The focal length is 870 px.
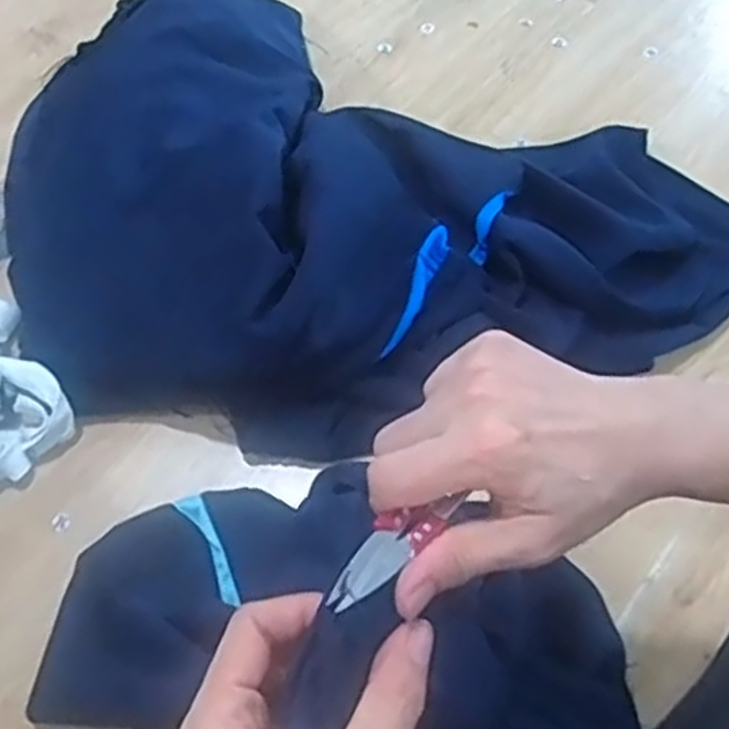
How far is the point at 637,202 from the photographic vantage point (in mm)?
595

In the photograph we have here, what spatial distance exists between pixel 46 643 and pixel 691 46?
2.170 feet

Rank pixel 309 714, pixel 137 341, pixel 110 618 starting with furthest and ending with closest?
pixel 137 341 → pixel 110 618 → pixel 309 714

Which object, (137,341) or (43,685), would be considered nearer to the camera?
(43,685)

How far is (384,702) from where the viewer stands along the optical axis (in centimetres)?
30.3

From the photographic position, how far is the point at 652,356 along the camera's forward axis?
574mm

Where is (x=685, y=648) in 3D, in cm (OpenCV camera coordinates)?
(17.8, 15.6, 50.7)

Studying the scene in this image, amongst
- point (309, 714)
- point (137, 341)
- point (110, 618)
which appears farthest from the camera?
point (137, 341)

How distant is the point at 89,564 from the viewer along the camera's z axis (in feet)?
1.752

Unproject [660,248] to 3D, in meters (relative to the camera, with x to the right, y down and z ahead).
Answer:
(0.200, -0.079, 0.583)

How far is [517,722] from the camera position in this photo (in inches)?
16.07

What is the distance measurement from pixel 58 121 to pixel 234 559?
314 millimetres

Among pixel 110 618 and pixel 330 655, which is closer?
pixel 330 655

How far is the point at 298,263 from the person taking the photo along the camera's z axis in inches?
21.49

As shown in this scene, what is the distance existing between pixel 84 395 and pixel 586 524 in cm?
38.2

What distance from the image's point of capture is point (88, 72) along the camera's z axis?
23.18 inches

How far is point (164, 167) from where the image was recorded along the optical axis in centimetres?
53.8

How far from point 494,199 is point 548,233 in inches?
1.69

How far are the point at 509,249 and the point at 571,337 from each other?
7.3 centimetres

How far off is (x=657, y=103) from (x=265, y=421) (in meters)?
0.402

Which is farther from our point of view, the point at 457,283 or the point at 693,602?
the point at 457,283

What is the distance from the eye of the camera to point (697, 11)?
0.728 meters

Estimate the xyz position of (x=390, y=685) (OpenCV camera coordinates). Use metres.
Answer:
(0.008, 0.106, 0.306)
